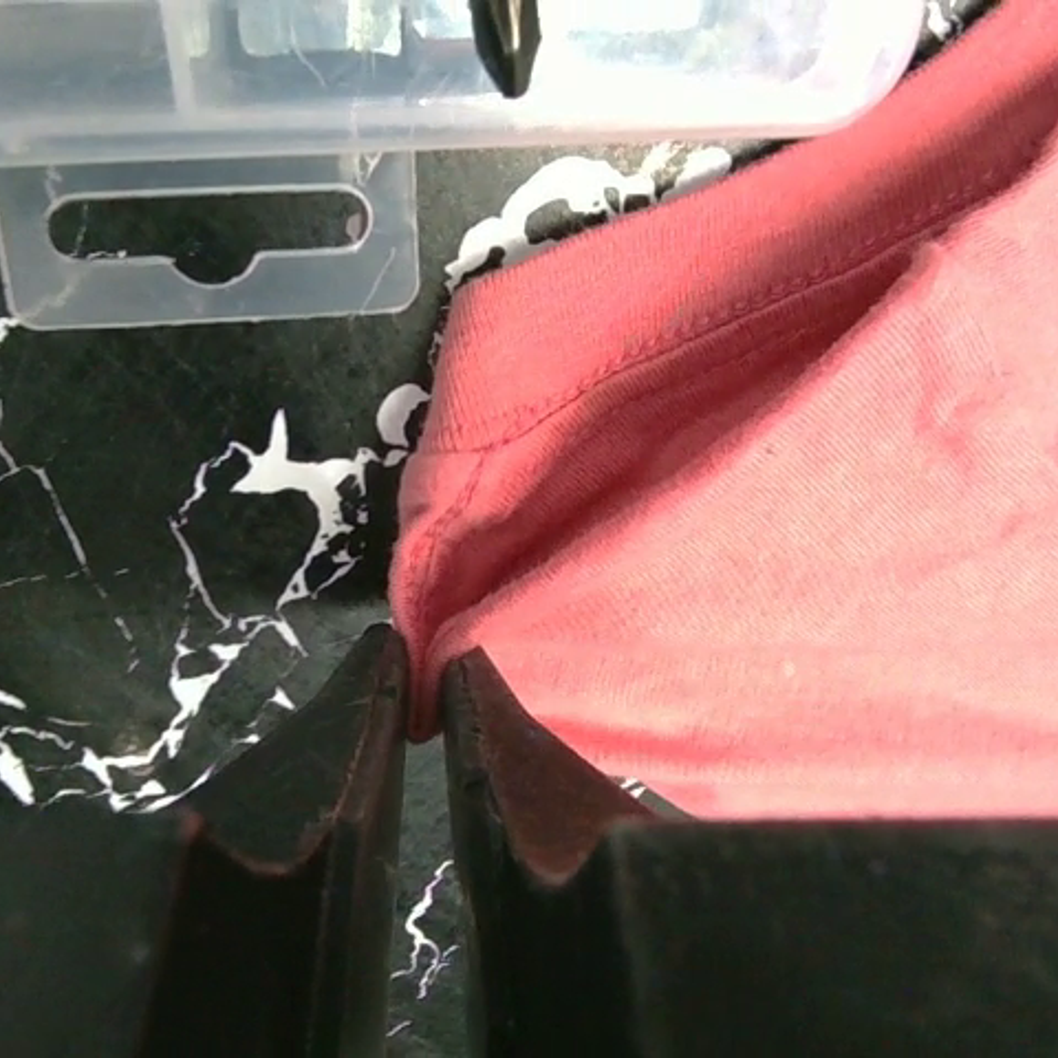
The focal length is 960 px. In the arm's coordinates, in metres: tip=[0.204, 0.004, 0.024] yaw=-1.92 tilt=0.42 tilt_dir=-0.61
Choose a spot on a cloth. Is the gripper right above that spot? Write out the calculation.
Cloth: at (898, 530)
Spot straight below the gripper: (419, 640)
Gap right in the picture ≈ 0.078 m
Gap up in the picture ≈ 0.014 m
Picture right, in the arm's axes = (cos(yaw), sin(yaw)) = (cos(-1.92), sin(-1.92)) = (-0.342, -0.940)
Picture up, in the arm's axes = (-sin(yaw), cos(yaw)) = (0.940, -0.342)
Move = gap right * picture right + gap up * picture up = 0.078 * (-0.342, -0.940) + 0.014 * (0.940, -0.342) = (-0.014, -0.078) m
Target = tip + move = (0.204, 0.004) + (-0.014, -0.078) = (0.190, -0.074) m
Length of the move = sqrt((-0.014)^2 + (-0.078)^2) = 0.079 m
Lined up (within 0.02 m)? 0.079 >= 0.02, so no
